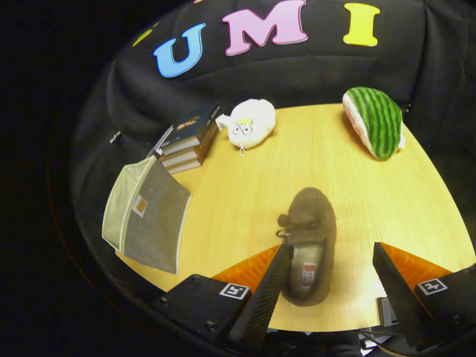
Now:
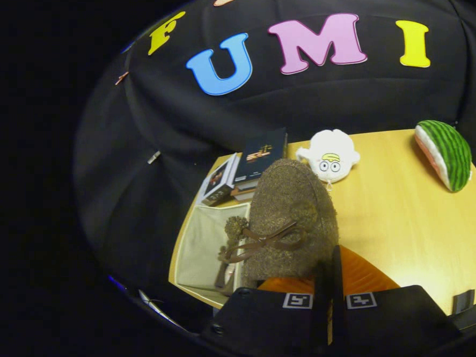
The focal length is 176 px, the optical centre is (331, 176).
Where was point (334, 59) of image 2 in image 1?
[274, 39]
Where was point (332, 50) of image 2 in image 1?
[274, 32]
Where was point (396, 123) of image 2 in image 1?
[336, 99]
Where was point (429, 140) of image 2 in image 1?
[351, 102]
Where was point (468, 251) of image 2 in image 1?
[398, 230]
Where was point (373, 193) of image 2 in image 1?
[283, 159]
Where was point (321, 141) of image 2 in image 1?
[243, 110]
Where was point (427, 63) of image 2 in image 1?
[374, 42]
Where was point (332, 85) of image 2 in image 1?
[272, 63]
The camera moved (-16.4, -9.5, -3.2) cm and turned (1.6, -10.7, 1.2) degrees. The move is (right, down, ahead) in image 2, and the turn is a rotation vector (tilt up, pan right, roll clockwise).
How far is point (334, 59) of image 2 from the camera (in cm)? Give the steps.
Same point in image 1: (274, 39)
Lens distortion: too large to triangulate
Depth by eye ~ 56.8 cm
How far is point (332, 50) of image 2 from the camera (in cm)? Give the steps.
Same point in image 1: (274, 32)
Lens distortion: too large to triangulate
Depth by eye ~ 53.6 cm
